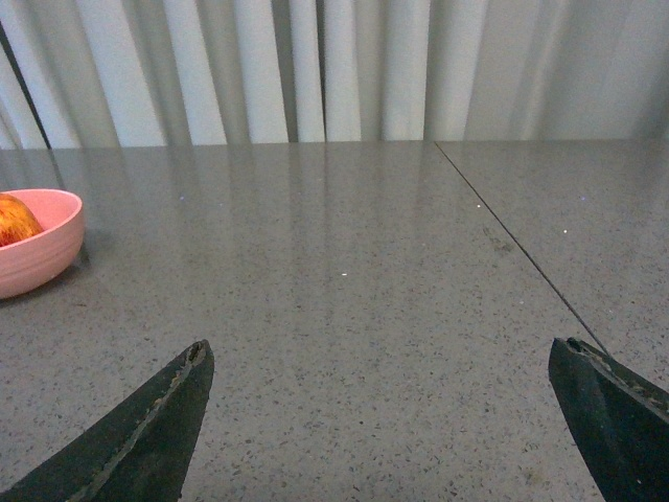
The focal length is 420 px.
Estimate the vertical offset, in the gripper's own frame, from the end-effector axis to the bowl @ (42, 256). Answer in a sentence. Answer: For the arm to point straight at the bowl @ (42, 256), its up/down shift in the end effector's frame is 8.3 cm down.
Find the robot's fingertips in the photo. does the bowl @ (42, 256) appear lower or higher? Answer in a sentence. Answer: In the photo, the bowl @ (42, 256) appears higher than the robot's fingertips.
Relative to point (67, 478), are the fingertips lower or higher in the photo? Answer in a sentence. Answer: In the photo, the fingertips appear higher than point (67, 478).
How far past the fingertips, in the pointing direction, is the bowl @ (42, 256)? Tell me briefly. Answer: Roughly 18.6 cm ahead of the tips.
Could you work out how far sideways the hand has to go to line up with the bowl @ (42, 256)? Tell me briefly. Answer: Roughly 22.5 cm to the left for the bowl @ (42, 256).
